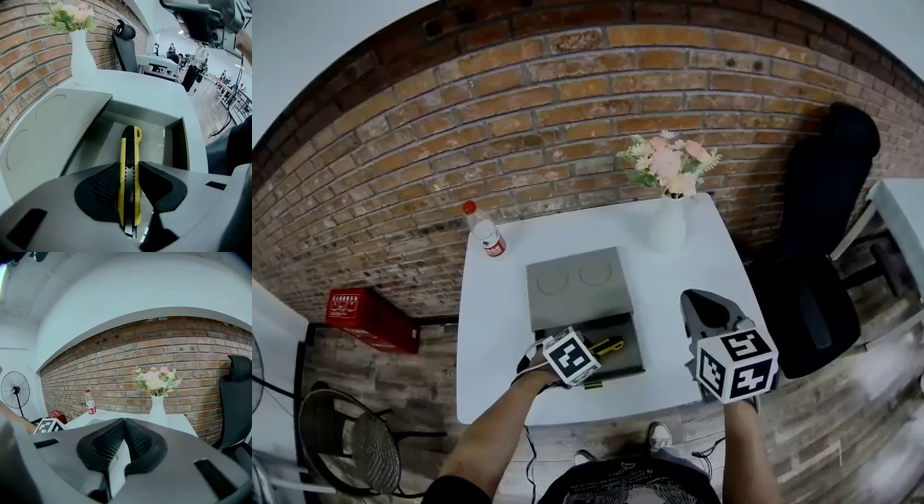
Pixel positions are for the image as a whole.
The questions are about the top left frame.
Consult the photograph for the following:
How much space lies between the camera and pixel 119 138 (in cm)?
14.7

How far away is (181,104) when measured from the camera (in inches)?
8.61

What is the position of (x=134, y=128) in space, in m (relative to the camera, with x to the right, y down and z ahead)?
(0.013, 0.003, 0.126)

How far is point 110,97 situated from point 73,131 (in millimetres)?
84

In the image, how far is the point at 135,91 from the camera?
244mm

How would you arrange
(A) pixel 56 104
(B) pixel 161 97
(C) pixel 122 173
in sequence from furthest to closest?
(B) pixel 161 97
(A) pixel 56 104
(C) pixel 122 173

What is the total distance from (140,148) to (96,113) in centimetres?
9.2

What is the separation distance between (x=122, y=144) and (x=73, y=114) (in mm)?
88

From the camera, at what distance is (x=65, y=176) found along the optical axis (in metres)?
0.054

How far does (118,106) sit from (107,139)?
6.9cm

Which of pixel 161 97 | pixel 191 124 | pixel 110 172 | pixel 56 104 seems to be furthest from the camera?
pixel 161 97

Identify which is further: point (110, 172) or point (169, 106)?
point (169, 106)

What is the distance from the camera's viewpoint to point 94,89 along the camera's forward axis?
0.247 metres

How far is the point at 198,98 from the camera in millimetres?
2032

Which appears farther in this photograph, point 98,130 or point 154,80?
point 154,80

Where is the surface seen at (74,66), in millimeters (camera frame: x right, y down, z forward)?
(-179, -204, 205)

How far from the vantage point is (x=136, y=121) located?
167mm

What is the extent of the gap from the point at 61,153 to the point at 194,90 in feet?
11.753

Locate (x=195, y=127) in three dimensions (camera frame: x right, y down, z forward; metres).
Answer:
(0.176, 0.004, 0.159)

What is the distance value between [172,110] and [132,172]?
0.186m

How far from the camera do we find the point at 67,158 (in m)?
0.068

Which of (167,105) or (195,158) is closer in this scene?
(195,158)

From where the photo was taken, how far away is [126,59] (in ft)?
1.867
